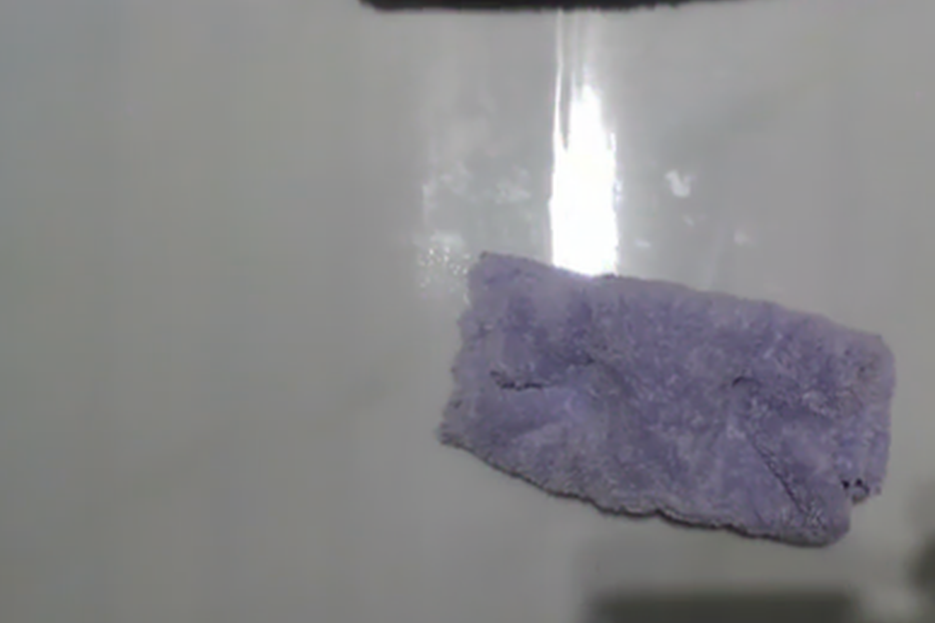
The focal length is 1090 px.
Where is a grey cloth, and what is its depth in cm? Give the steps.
Location: (680, 404)
Edge pixels: (456, 365), (887, 440)
Size in pixels = sqrt((887 - 456)^2 + (440 - 365)^2) = 437 px
Real size ≈ 15.1 cm
Depth = focal length * real size / size in pixels = 1090 * 15.1 / 437 = 37.7 cm
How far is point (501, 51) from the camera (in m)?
0.400
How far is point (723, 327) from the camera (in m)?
0.358
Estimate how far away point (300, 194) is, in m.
0.403
